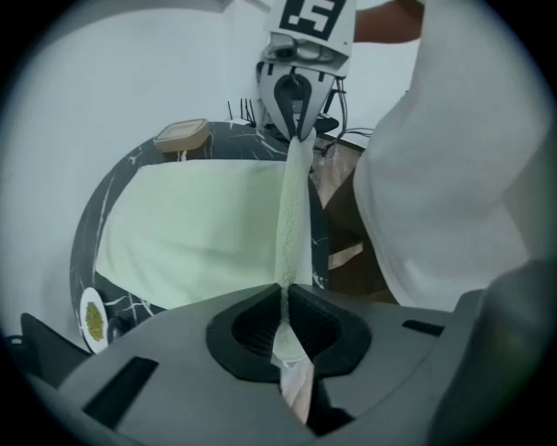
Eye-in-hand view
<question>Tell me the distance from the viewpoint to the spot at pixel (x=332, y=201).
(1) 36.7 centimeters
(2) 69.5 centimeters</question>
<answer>1</answer>
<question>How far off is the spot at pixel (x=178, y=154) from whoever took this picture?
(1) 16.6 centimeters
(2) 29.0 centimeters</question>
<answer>2</answer>
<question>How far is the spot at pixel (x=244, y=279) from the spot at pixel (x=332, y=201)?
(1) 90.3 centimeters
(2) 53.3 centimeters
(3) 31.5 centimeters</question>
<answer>3</answer>
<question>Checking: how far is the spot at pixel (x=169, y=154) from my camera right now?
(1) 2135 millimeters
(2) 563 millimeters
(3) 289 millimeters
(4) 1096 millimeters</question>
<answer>3</answer>
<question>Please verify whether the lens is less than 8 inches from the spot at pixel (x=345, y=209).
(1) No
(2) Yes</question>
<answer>1</answer>
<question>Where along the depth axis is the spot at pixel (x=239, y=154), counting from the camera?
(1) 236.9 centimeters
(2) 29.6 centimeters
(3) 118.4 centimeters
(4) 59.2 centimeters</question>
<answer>2</answer>
